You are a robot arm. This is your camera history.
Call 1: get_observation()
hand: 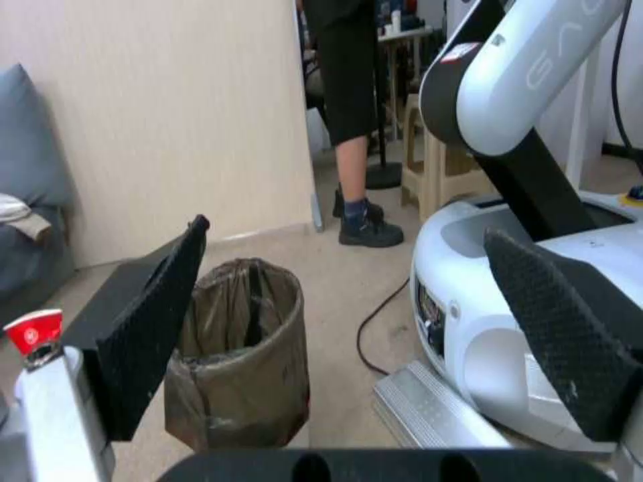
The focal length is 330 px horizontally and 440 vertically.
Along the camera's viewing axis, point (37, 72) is 1.36 meters out.
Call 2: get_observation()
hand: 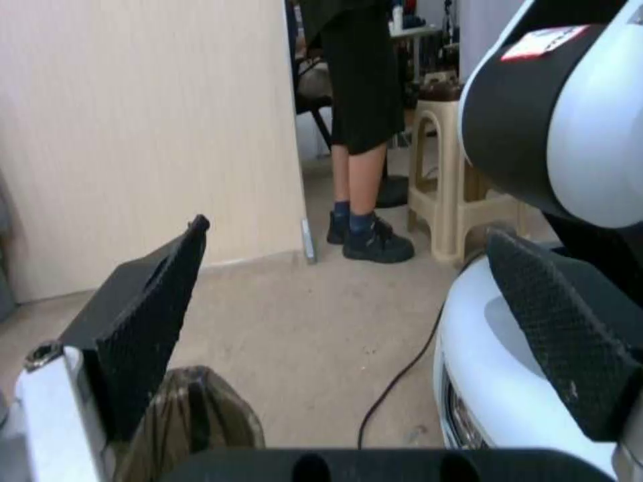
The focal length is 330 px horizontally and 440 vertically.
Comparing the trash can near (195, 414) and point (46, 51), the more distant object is point (46, 51).
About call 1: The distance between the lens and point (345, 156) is 1.33 meters.
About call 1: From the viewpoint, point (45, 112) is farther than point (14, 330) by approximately 0.40 meters.
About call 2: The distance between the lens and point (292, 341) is 0.92 meters.
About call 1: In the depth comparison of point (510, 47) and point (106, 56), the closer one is point (510, 47).
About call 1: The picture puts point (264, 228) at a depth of 1.62 meters.
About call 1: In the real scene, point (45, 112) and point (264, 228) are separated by 1.00 meters, point to point.
